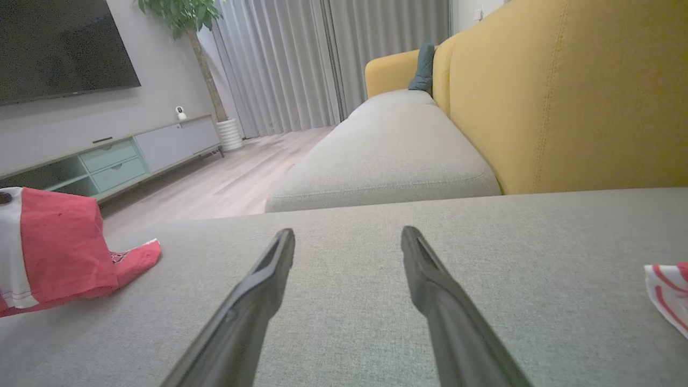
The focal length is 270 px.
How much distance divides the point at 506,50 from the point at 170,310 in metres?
0.714

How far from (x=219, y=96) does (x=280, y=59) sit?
974 mm

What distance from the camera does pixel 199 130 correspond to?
278.2 centimetres

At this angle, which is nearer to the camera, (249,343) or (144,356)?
(249,343)

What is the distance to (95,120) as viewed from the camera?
2.107 m

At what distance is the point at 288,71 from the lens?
3.606 m

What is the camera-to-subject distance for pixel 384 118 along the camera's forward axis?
3.955ft

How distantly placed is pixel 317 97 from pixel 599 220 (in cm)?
384.9

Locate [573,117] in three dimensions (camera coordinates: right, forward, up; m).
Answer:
(0.360, 0.402, 0.151)

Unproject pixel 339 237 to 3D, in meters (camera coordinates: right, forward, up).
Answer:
(-0.005, 0.335, -0.029)

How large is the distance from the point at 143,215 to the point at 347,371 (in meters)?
2.148

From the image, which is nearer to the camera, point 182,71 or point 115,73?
point 115,73

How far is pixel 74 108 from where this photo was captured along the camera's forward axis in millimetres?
1954

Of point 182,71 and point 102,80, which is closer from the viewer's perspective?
point 102,80

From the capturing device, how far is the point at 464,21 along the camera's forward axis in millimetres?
2316

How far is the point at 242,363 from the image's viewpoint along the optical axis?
0.063 metres

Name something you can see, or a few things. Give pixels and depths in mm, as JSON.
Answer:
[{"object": "yellow backrest", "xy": [564, 96], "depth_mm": 396}]

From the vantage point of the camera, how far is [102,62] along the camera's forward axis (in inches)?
82.50
